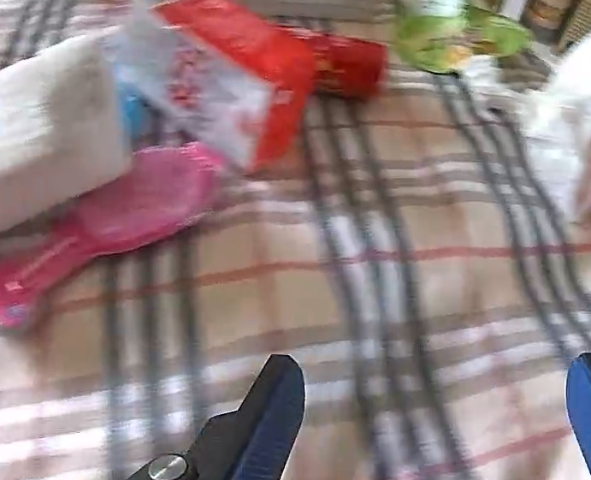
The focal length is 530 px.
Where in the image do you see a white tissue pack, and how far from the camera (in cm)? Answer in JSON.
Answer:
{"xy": [22, 139], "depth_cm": 14.9}

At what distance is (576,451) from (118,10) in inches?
11.90

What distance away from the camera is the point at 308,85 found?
0.621 ft

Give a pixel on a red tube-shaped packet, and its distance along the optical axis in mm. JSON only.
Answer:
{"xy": [346, 62], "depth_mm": 221}

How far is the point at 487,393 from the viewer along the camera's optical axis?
15.7cm

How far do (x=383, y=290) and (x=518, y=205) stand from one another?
79mm

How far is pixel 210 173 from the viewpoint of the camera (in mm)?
190

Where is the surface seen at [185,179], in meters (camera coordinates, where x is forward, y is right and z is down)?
(0.185, -0.040, -0.021)

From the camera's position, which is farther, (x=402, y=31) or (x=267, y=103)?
(x=402, y=31)

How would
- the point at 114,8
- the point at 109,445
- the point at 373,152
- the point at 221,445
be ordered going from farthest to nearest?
the point at 114,8 > the point at 373,152 > the point at 109,445 > the point at 221,445

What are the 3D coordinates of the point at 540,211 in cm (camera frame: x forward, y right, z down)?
(20.8, 10.5, -1.2)

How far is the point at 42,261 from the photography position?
16.3 centimetres

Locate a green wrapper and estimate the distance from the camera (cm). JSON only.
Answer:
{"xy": [458, 37], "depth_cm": 25.8}

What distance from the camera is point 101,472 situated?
12.8 cm

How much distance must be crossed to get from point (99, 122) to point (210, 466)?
11.5 centimetres

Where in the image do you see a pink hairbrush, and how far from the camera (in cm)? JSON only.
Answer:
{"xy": [103, 232], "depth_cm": 16.8}

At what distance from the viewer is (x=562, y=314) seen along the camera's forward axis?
0.589 feet

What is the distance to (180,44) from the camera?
0.608 ft

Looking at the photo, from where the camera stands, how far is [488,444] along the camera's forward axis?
0.478 ft

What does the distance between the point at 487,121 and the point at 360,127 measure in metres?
0.068

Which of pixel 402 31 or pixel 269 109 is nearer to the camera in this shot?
pixel 269 109
